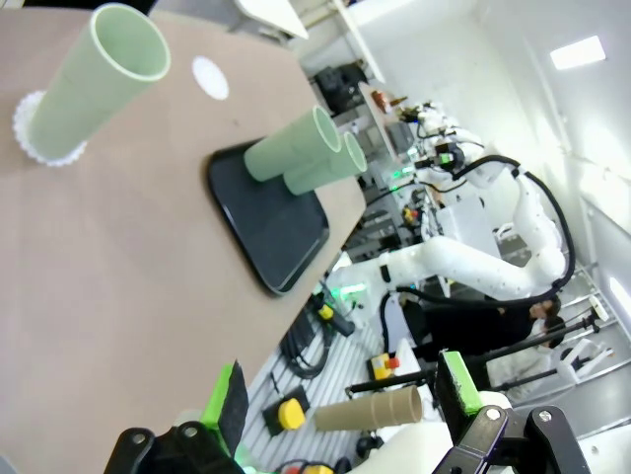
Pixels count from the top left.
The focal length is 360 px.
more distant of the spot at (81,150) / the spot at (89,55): The spot at (81,150).
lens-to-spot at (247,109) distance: 711 millimeters.
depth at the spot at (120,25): 252 millimeters.
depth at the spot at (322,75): 3105 millimeters.
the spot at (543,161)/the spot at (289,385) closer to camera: The spot at (289,385).
